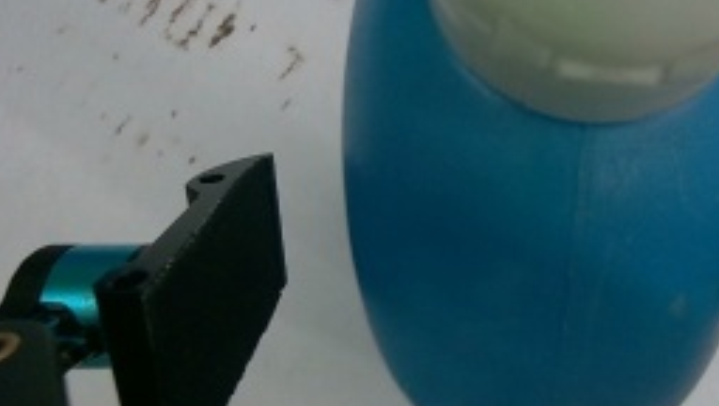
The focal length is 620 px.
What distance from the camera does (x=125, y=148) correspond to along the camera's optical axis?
0.835 feet

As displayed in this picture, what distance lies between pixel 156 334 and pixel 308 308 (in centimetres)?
16.1

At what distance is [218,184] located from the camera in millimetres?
95

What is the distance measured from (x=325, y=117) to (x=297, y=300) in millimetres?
71

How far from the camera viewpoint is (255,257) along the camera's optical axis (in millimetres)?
98

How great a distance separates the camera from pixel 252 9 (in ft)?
0.858

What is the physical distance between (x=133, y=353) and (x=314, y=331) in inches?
6.30

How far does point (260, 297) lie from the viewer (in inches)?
3.96

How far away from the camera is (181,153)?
0.822 ft

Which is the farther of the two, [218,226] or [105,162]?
[105,162]

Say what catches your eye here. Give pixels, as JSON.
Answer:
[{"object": "blue bottle", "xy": [545, 246]}]

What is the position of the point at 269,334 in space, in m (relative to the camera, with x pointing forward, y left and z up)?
(0.230, 0.031, -0.046)

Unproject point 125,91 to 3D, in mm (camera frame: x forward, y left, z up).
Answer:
(260, 93, 45)

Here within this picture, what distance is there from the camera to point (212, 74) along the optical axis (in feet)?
0.843

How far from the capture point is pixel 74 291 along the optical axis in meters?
0.080

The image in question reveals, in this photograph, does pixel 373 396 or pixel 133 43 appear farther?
pixel 133 43

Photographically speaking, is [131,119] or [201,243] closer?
[201,243]

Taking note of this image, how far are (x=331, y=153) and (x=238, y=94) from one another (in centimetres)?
4.6
